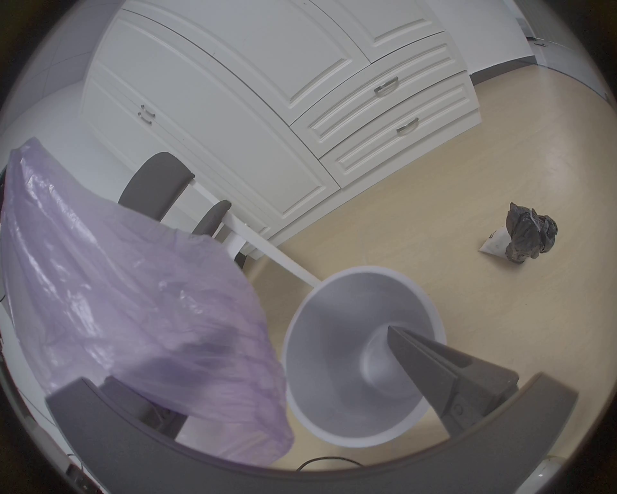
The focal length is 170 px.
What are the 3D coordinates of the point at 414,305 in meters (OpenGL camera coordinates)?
(0.135, -0.073, -0.186)

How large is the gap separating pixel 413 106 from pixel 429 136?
15.4 cm

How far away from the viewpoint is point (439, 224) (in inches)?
16.30

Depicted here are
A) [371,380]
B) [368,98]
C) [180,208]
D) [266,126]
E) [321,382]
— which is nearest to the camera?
[321,382]

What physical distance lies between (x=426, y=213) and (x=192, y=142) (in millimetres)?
999

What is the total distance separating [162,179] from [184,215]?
492mm

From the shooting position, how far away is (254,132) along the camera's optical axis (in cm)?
58.7

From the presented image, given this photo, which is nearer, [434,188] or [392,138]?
[434,188]

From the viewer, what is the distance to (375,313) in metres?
0.30

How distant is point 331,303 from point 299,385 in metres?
0.14

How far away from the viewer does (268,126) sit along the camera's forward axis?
57.1cm

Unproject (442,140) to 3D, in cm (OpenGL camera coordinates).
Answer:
(60.3, 48.2, -53.9)

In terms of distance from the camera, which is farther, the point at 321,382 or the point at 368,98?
the point at 368,98

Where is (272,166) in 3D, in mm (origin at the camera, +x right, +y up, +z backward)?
(-164, 365, -698)

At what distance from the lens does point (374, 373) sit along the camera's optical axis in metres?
0.32

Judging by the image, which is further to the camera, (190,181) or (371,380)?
(190,181)

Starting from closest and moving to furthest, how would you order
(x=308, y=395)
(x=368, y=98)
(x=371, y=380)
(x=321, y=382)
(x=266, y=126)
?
(x=308, y=395) < (x=321, y=382) < (x=371, y=380) < (x=368, y=98) < (x=266, y=126)

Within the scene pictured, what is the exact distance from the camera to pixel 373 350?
350mm

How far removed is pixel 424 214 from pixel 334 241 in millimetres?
372

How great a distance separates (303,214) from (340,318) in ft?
2.25

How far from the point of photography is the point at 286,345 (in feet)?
0.80

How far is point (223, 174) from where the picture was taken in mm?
719

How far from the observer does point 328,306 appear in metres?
0.28
